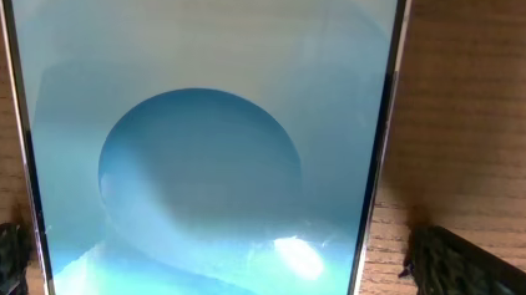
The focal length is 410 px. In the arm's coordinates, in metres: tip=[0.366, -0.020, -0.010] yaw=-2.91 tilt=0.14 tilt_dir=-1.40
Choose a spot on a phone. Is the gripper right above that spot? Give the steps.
Phone: at (203, 44)
Where the gripper would land: (214, 249)
Gap right in the image ≈ -0.003 m
Gap up in the image ≈ 0.050 m
Image right, in the arm's axes = (cos(yaw), sin(yaw)) = (cos(-2.91), sin(-2.91)) = (-0.973, -0.230)
Image up, in the arm's axes = (-sin(yaw), cos(yaw)) = (0.230, -0.973)
Move = gap right * image right + gap up * image up = -0.003 * (-0.973, -0.230) + 0.050 * (0.230, -0.973) = (0.014, -0.048) m
Target = tip + move = (0.366, -0.020) + (0.014, -0.048) = (0.380, -0.068) m
Distance to move = sqrt(0.014^2 + (-0.048)^2) = 0.050 m
Lined up (within 0.02 m)? 0.050 >= 0.02, so no
